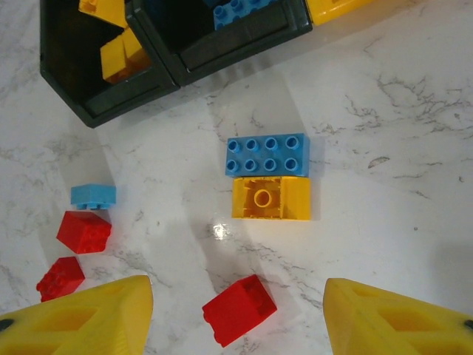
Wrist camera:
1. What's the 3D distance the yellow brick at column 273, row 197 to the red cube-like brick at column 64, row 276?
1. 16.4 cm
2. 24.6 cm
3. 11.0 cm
2. 24.6 cm
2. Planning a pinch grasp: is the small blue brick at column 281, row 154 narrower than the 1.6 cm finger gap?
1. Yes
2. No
2. No
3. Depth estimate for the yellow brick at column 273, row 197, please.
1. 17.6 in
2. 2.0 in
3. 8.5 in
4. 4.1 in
3. 8.5 in
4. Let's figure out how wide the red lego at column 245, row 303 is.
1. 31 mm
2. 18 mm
1. 31 mm
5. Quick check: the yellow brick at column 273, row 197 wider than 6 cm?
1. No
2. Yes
1. No
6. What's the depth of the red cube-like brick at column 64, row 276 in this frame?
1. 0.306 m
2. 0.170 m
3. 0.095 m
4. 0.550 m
1. 0.306 m
